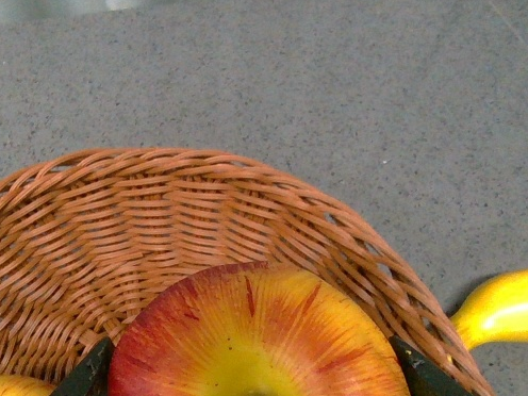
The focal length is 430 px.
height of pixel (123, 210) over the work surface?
about 4.5 cm
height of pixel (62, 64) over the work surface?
about 0.0 cm
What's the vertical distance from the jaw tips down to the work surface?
about 11.9 cm
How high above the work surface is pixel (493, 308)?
about 2.3 cm
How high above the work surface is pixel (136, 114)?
about 0.0 cm
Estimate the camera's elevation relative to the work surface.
about 21.8 cm
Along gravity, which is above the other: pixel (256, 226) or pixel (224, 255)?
pixel (256, 226)
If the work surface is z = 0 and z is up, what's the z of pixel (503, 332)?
about 1.9 cm
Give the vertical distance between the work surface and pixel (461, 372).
about 6.8 cm
